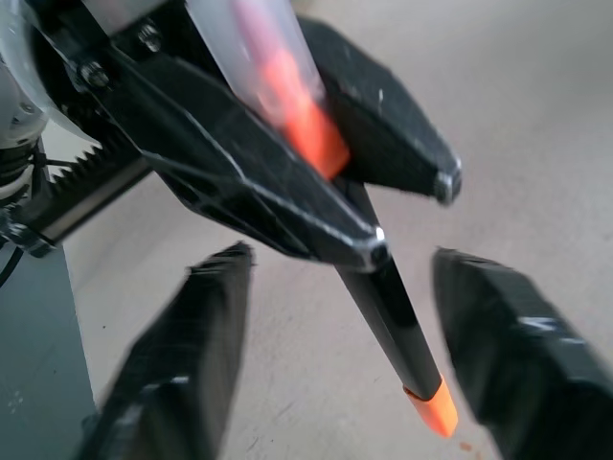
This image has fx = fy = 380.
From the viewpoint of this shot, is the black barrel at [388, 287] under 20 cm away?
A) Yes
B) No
A
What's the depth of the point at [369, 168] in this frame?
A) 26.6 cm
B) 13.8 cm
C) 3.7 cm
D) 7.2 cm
D
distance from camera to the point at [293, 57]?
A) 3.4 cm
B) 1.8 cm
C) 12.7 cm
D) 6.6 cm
D
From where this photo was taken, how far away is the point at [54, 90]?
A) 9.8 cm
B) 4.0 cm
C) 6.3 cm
A
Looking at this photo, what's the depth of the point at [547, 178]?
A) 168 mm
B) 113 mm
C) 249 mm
A
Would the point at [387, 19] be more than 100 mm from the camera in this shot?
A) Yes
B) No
A
